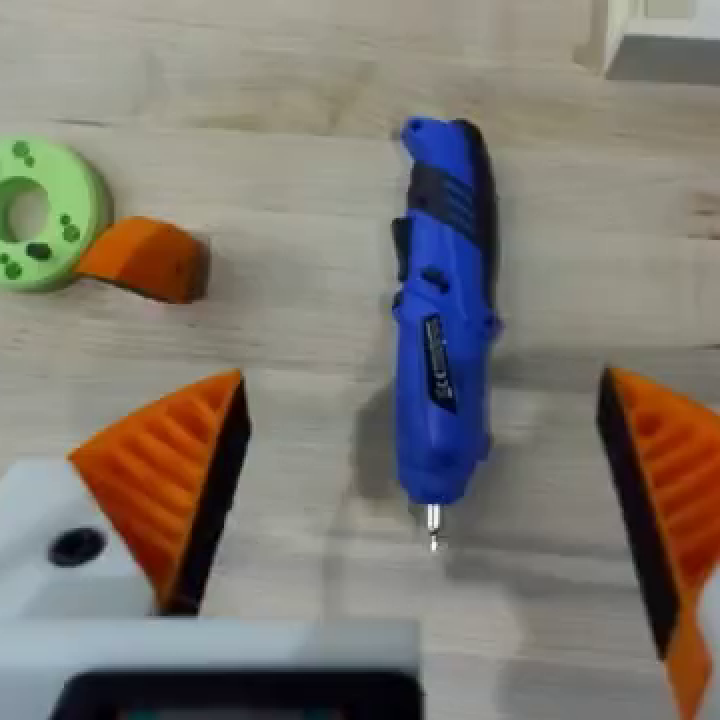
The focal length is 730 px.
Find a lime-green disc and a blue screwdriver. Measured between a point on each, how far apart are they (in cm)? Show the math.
Lime-green disc: pixel (15, 167), depth: about 41.0 cm
Blue screwdriver: pixel (447, 229), depth: about 37.8 cm
Gap across the image: about 24.3 cm
Depth gap = 41.0 - 37.8 = 3.2 cm
Straight-line distance = sqrt(gap across the image^2 + depth gap^2) = sqrt(24.3^2 + 3.2^2) = 24.5 cm
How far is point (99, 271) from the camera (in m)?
0.333
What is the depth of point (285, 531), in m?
0.408
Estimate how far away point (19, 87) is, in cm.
43.6
